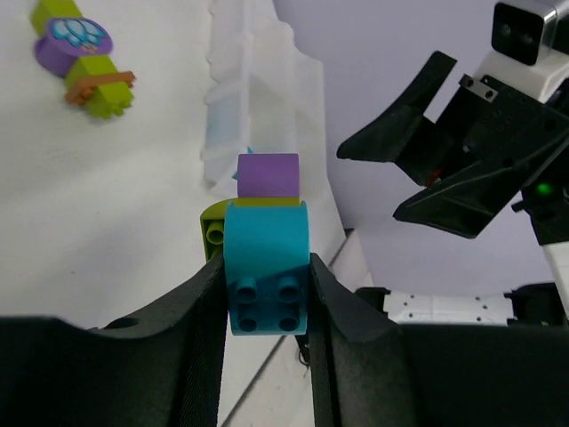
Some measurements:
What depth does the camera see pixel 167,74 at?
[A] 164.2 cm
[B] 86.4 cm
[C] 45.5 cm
C

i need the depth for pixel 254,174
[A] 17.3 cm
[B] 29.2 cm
A

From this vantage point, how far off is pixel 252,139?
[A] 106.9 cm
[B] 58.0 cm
B

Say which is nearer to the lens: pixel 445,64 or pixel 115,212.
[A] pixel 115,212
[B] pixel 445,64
B

